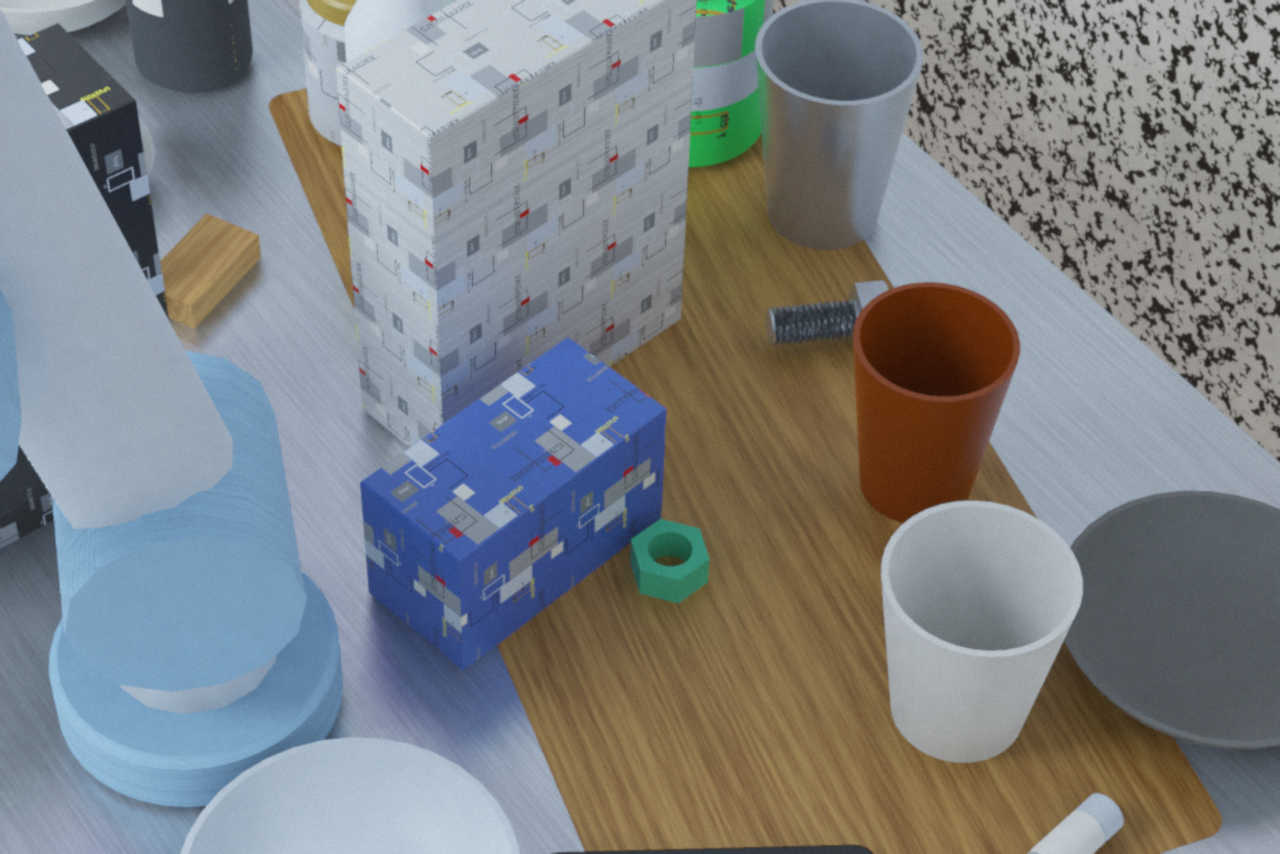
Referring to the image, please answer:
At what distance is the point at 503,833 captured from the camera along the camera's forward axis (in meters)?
1.085

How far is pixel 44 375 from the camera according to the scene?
0.954m

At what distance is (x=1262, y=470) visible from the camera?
1.270m

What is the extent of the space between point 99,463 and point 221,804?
0.175m

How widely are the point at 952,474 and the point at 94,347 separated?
1.400 feet

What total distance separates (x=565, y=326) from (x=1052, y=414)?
0.794 ft

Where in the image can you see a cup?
[832,139]

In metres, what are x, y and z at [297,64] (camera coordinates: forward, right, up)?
(1.456, -0.187, 0.198)

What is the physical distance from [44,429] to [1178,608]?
52.2cm

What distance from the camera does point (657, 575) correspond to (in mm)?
1196

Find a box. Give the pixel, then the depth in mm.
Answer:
[513, 501], 1143 mm

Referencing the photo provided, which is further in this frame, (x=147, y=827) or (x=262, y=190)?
(x=262, y=190)

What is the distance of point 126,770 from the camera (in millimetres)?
1109

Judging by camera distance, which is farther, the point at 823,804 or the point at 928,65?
the point at 928,65

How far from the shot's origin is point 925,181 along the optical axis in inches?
55.26

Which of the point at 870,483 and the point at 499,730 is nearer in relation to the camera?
the point at 499,730

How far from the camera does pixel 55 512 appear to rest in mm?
1073

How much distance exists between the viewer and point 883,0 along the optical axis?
1.971 metres

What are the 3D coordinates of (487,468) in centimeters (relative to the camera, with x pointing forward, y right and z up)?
(115.5, -6.6, -1.8)
